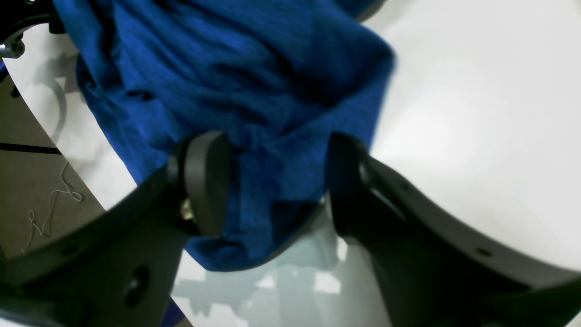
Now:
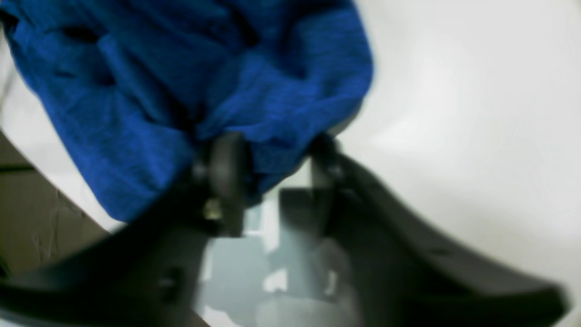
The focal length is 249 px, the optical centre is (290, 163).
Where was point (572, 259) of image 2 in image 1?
out of view
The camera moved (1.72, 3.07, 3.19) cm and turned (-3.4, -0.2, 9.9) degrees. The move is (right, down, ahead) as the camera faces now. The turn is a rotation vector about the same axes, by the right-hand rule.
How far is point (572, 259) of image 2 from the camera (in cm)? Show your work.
In image 1: out of view, so can't triangulate
Estimated depth ≈ 9.6 cm
